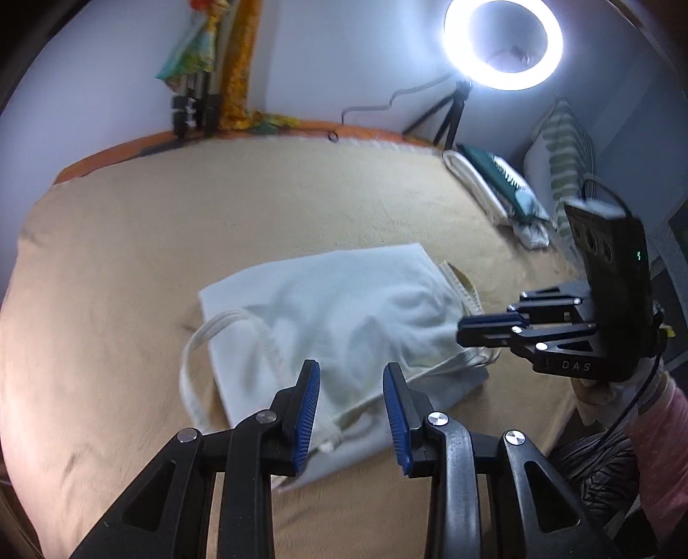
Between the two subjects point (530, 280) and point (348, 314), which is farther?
point (530, 280)

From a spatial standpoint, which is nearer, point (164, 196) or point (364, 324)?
point (364, 324)

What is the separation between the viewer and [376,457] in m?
0.165

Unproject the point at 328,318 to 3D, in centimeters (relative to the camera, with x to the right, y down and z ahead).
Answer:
(-1.4, 1.5, 18.7)

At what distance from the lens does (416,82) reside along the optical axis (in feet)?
1.311

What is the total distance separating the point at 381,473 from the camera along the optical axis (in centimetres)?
15.9

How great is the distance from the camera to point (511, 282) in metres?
0.338

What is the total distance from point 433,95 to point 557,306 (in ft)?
1.756

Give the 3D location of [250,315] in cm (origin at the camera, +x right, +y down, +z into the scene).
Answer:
(-6.5, 1.2, 16.7)

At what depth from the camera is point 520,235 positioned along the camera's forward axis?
41.5cm

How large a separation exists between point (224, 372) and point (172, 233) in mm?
152

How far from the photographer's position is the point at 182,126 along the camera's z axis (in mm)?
272

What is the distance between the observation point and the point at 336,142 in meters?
0.385

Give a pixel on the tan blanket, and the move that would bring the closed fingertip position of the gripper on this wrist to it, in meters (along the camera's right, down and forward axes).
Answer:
(129, 266), offset (-0.195, -0.062, 0.043)

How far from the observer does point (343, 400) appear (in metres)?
0.160

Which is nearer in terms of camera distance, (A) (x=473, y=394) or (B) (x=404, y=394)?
(B) (x=404, y=394)

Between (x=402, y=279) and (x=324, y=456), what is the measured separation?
0.514 feet

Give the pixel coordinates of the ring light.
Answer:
(503, 40)

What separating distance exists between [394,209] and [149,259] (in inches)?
11.28
